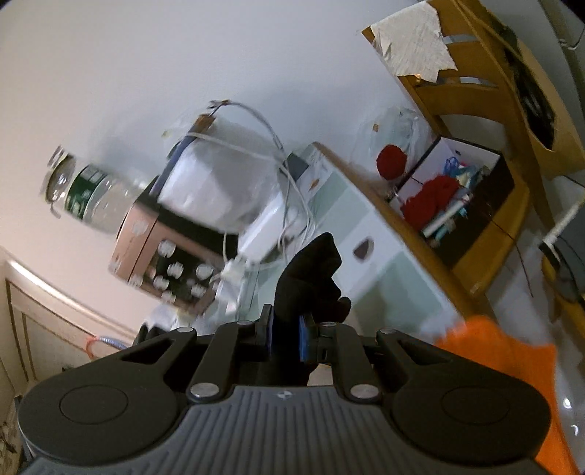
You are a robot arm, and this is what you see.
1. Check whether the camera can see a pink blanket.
Nope.
